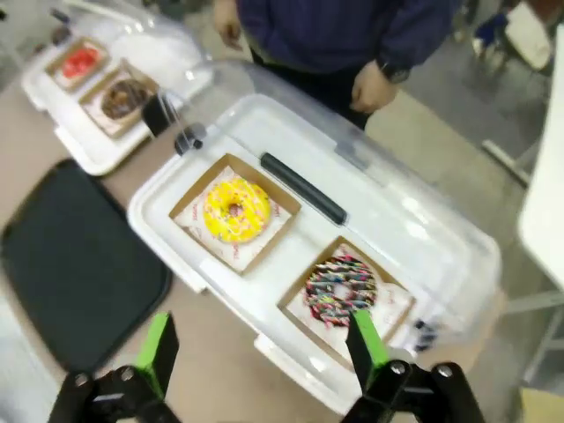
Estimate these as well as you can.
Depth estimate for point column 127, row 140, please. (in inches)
About 19.7 in from the camera.

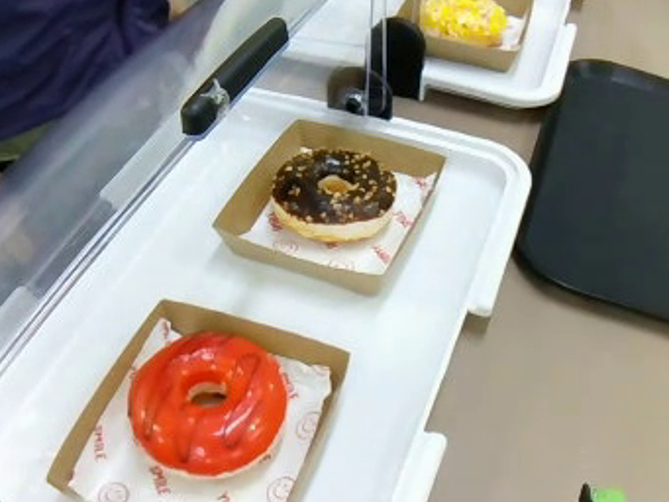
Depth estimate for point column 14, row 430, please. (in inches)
About 16.1 in from the camera.

